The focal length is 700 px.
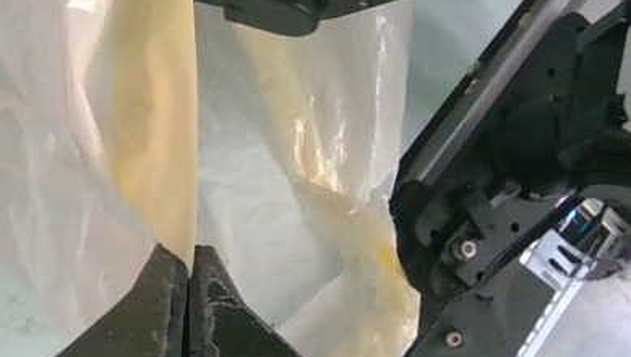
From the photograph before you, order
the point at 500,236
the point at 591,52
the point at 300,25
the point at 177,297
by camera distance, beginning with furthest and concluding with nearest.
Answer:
1. the point at 500,236
2. the point at 591,52
3. the point at 300,25
4. the point at 177,297

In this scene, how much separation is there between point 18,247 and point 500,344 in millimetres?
302

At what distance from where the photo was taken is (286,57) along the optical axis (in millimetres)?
372

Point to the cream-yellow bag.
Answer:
(146,109)

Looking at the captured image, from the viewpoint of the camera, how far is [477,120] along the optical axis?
18.77 inches

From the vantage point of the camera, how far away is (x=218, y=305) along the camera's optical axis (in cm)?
10.4

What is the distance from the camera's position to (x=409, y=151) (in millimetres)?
462

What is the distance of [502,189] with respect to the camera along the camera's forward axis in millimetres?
459

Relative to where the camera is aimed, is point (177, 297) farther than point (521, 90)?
No

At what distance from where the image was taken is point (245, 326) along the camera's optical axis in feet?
0.314

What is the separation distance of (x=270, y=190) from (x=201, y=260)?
274 millimetres

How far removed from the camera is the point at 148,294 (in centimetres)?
10.8

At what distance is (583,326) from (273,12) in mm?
340

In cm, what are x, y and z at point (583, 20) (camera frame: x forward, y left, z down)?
(50.3, -17.6, -10.6)

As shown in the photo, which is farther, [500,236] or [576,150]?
[500,236]

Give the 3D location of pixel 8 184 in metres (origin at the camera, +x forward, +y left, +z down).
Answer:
(0.346, 0.161, 0.003)

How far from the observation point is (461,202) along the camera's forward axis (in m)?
0.448

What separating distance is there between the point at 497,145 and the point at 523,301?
0.101 m
